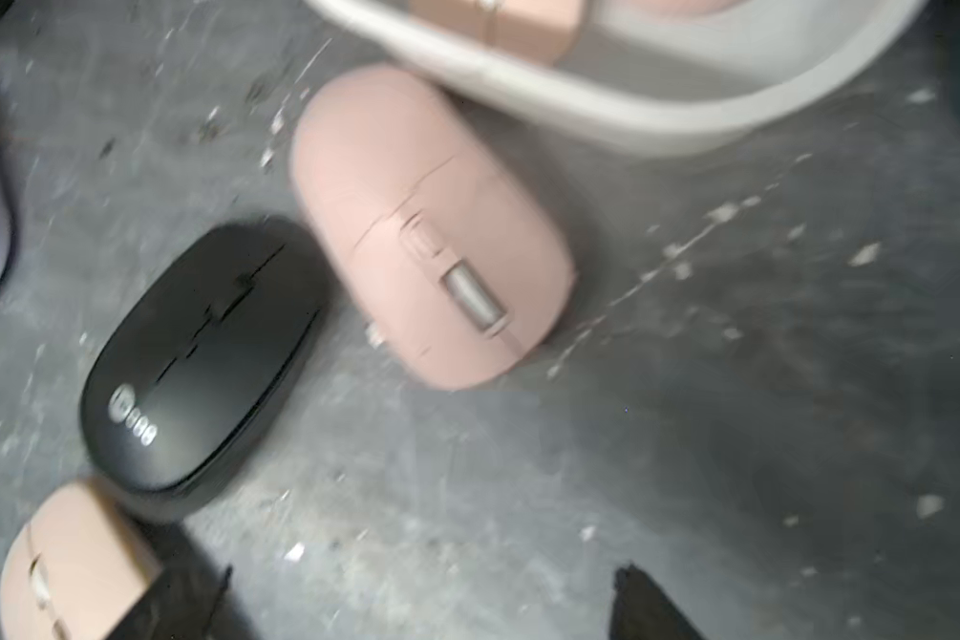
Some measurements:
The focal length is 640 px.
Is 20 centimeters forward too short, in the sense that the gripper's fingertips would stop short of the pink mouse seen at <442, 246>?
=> Nope.
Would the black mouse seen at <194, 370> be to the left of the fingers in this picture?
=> Yep.
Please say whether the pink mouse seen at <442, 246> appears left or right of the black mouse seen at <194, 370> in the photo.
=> right
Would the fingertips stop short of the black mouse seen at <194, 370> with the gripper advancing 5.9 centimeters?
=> Yep.
